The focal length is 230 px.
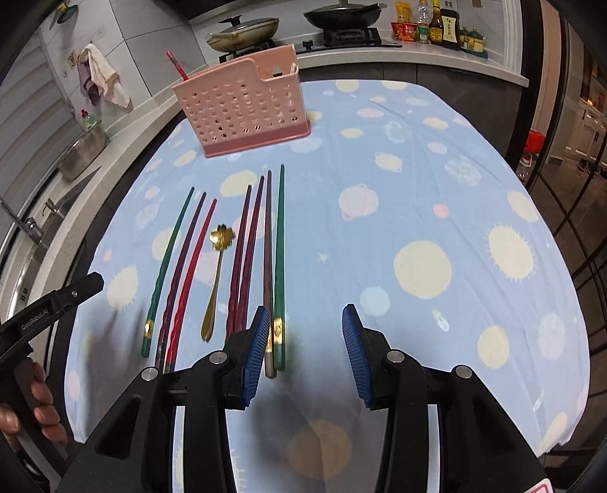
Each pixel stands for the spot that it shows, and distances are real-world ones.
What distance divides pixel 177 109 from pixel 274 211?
671 millimetres

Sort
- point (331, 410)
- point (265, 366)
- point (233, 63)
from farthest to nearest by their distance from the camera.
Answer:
point (233, 63) → point (265, 366) → point (331, 410)

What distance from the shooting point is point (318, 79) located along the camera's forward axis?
60.2cm

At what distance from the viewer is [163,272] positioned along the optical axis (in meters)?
0.23

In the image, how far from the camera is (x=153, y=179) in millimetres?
363

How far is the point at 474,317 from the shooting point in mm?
147

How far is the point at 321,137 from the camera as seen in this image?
1.037ft

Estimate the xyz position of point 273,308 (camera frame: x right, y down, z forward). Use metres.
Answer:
(-0.026, 0.044, 0.186)

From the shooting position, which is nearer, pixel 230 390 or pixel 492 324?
pixel 230 390

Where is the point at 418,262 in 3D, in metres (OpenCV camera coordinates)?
(0.096, 0.006, 0.183)

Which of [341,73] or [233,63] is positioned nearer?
[233,63]

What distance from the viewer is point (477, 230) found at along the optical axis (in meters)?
0.19

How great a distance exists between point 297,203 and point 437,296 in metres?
0.17

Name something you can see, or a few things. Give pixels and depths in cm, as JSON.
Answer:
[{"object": "green chopstick", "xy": [164, 268], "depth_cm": 23.6}, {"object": "gold spoon", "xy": [217, 272], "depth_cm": 21.8}, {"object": "pink utensil holder", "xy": [243, 110], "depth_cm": 28.5}, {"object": "blue spotted tablecloth", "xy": [417, 190], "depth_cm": 22.7}, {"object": "red chopstick", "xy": [191, 272], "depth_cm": 22.4}]

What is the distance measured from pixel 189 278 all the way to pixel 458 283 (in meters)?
0.25

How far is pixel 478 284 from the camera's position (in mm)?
159

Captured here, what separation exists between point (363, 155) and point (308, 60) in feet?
1.78

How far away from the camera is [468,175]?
228 mm
